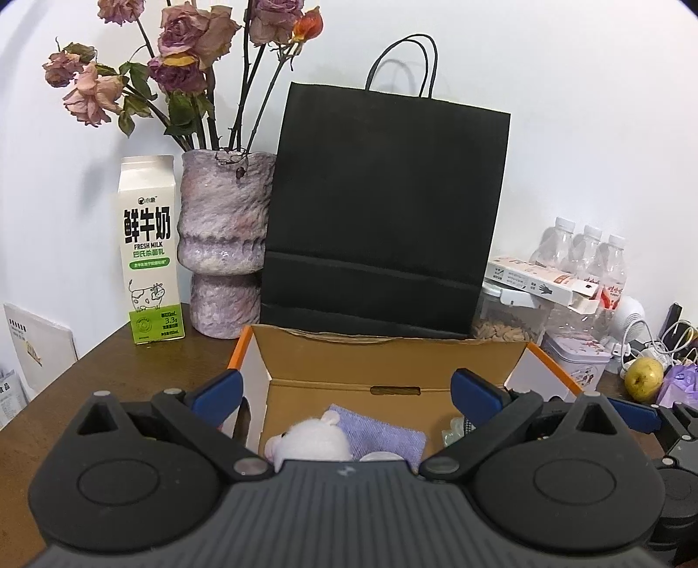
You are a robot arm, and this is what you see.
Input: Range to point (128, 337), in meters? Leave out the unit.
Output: 0.367
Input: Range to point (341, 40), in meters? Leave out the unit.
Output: 0.368
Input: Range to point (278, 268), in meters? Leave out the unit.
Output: 0.370
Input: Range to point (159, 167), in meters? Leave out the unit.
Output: 0.326
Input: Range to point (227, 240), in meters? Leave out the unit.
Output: 0.354
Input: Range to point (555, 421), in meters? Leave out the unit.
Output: 0.079
